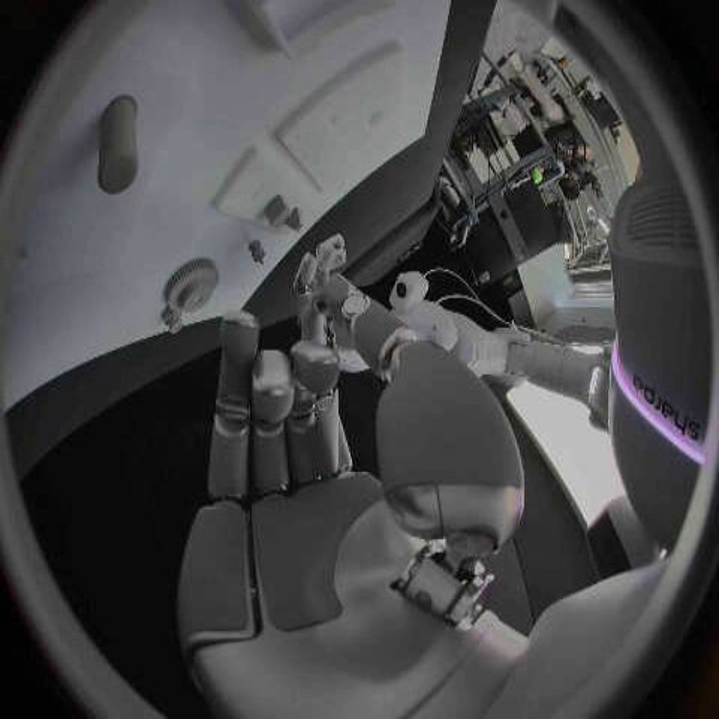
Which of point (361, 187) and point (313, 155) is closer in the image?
point (313, 155)

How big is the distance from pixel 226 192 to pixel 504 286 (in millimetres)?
3606

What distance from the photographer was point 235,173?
0.111 m

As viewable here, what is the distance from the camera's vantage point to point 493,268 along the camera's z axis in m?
0.918

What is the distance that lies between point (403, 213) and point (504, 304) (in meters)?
2.995

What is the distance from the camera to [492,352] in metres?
0.352

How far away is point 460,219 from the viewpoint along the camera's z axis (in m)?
0.952

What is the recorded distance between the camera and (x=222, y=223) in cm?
14.4

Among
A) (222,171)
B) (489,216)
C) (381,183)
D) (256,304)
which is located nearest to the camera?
(222,171)

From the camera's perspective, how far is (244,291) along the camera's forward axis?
28.8 centimetres

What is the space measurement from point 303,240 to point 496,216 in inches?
40.78

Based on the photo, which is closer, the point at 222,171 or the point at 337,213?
the point at 222,171

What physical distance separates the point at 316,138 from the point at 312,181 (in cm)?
5.4

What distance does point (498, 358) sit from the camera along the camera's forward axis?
1.169ft

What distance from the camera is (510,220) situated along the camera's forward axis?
2.448 ft

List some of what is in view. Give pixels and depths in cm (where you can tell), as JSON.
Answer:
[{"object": "board", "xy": [180, 90]}, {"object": "small gear", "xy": [190, 286], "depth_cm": 15.4}, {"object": "peg", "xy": [119, 143]}]

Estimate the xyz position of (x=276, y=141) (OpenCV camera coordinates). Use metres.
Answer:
(-0.060, -0.133, 0.112)

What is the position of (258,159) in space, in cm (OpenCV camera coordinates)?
(-7.3, -12.0, 11.2)
